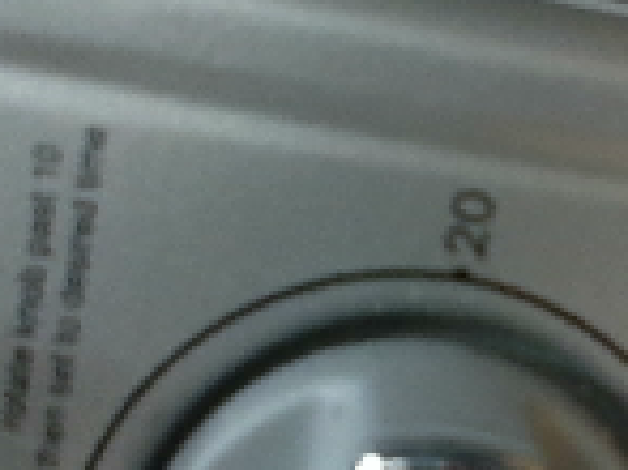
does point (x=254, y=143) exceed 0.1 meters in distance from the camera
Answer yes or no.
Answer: no
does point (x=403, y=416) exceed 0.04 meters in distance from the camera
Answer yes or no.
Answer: yes
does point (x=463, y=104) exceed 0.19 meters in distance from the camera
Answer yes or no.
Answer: no
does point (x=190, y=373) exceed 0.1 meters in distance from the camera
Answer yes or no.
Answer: no
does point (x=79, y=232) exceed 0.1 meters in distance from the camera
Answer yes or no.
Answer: no
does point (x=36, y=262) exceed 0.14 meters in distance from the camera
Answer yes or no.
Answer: no
